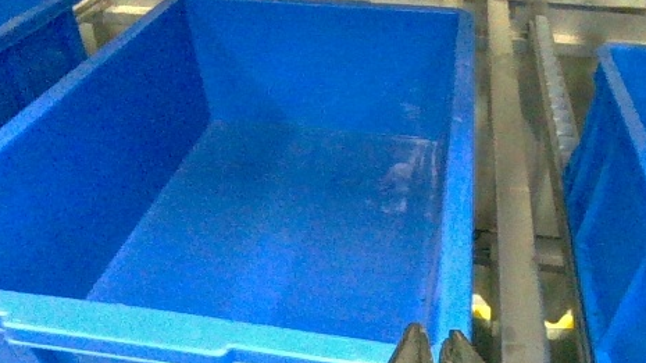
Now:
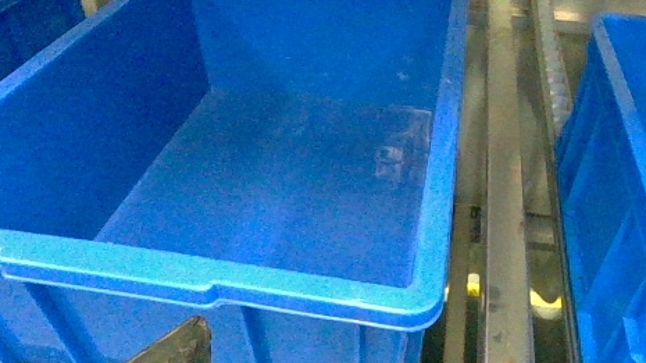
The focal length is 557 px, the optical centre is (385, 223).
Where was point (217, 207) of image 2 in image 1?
[222, 247]
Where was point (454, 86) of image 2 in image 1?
[467, 125]
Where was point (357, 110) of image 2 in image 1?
[361, 141]
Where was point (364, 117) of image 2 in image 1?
[368, 148]
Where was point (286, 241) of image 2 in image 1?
[294, 282]
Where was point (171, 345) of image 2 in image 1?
moved
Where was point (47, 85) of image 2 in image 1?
[49, 132]
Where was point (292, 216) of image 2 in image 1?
[299, 254]
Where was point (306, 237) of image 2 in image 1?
[314, 276]
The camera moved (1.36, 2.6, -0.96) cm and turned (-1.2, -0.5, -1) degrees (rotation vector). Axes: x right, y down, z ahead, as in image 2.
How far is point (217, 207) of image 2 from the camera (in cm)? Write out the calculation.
Same point in image 1: (222, 247)
Lens distortion: small
Corrected for the turn = (222, 247) rotated by (1.2, 0.5, 1) degrees = (227, 232)
Shift in y = 232 − 207 = 25 px
Pixels from centre = 232 − 223 = 9 px
Depth = (focal length × move down − pixels from centre × move ahead) / shift = (557 × 2.6 − 9 × (-0.96)) / 25 = (1448.2 − (-8.64)) / 25 = 1456.84 / 25 = 58.3 cm
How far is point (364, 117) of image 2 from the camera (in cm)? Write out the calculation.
Same point in image 1: (368, 148)
Lens distortion: small
Corrected for the turn = (368, 148) rotated by (1.2, 0.5, 1) degrees = (374, 136)
Shift in y = 136 − 117 = 19 px
Pixels from centre = 136 − 223 = -87 px
Depth = (focal length × move down − pixels from centre × move ahead) / shift = (557 × 2.6 − (-87) × (-0.96)) / 19 = (1448.2 − 83.52) / 19 = 1364.68 / 19 = 71.8 cm
